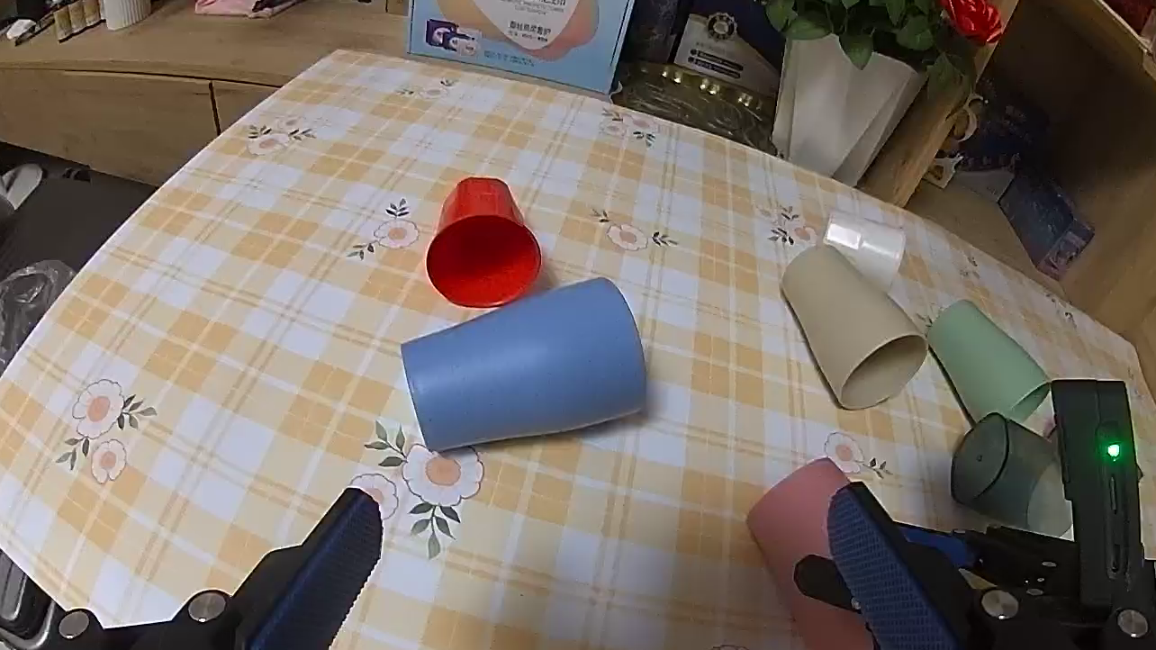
what is distance of the blue cup seen at x=547, y=363 to the camera
No need to be exact. Tell me briefly.

Around 24 centimeters.

what is distance of the red cup seen at x=482, y=262 to the camera
No need to be exact. Tell me briefly.

Around 34 centimeters.

what is distance of the pink cup seen at x=787, y=521 to the camera
No need to be exact. Tell me briefly.

Around 24 centimeters.

what is distance of the beige cup seen at x=862, y=338 to the camera
No need to be exact. Tell me briefly.

Around 31 centimeters.

Give your best guess for how wide the blue cup seen at x=547, y=363 is. No need to be exact. Tell me briefly.

I'd say 6 centimeters.

